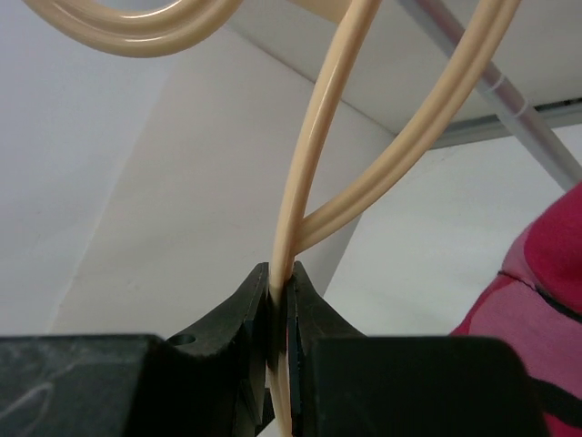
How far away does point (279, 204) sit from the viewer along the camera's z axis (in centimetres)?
86.9

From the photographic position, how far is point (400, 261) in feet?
2.30

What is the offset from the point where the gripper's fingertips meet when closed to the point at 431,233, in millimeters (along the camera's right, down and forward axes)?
(264, 4, 521)

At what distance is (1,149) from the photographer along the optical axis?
0.67m

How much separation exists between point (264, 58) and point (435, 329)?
0.65 metres

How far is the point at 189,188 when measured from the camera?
0.79m

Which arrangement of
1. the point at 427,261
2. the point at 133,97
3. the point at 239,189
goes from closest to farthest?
the point at 427,261 → the point at 133,97 → the point at 239,189

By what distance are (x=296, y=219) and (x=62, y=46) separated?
0.80 metres

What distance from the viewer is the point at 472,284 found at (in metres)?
0.54

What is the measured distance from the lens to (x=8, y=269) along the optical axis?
702 millimetres

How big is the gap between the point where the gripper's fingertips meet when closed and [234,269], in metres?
0.73

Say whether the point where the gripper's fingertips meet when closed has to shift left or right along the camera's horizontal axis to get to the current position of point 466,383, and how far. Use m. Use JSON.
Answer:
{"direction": "right", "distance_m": 0.020}

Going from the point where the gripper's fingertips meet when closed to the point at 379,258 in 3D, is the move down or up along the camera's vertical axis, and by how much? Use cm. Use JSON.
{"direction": "down", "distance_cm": 5.9}

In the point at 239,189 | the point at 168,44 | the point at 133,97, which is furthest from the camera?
the point at 239,189

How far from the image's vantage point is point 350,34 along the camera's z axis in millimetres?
87

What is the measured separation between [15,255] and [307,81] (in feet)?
2.36

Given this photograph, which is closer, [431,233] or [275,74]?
[431,233]

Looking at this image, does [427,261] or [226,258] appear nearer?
[427,261]

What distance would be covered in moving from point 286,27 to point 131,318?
2.293 feet

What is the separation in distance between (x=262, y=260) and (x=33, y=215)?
485mm

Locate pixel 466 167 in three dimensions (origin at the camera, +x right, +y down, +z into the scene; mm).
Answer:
(329, -100, 675)

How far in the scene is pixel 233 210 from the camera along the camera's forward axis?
0.83 meters

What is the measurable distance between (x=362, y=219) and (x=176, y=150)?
46.6 cm

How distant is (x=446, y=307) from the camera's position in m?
0.56

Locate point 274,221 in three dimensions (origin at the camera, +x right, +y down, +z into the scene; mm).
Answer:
(-45, 1, 871)

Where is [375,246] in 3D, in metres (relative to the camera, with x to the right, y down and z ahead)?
(0.183, 0.056, 0.799)
